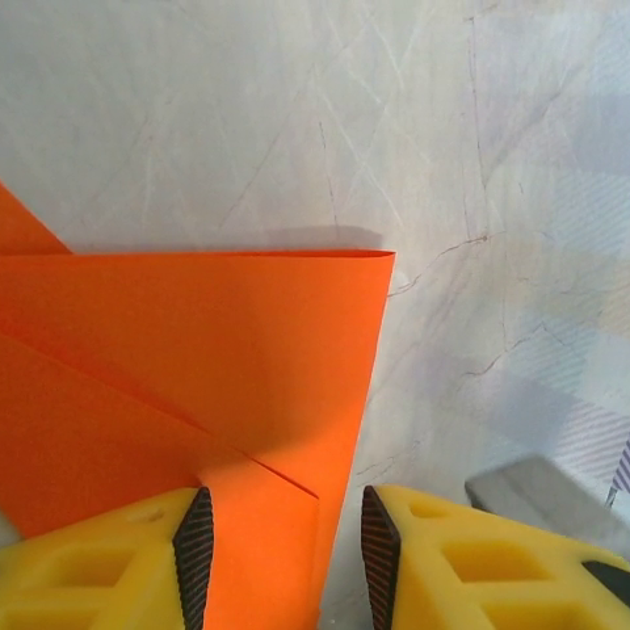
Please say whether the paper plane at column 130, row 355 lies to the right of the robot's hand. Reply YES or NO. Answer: NO
